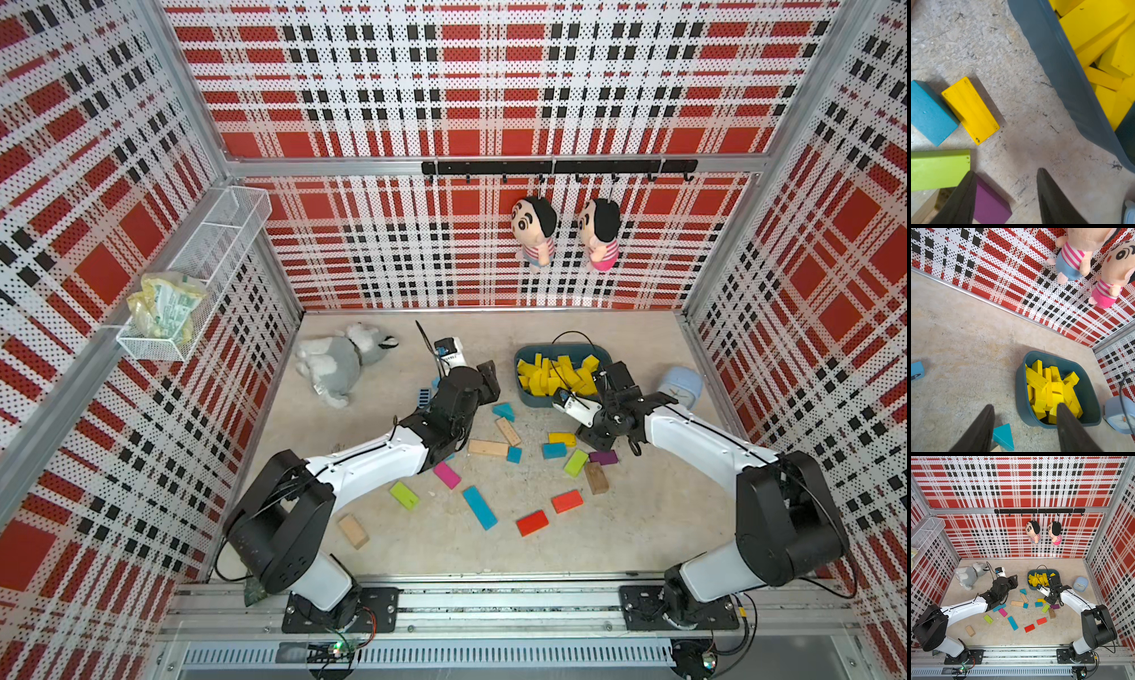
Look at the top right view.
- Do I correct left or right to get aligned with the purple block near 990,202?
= left
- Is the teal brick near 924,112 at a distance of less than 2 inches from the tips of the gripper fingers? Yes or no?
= no
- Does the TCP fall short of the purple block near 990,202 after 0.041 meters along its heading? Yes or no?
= no
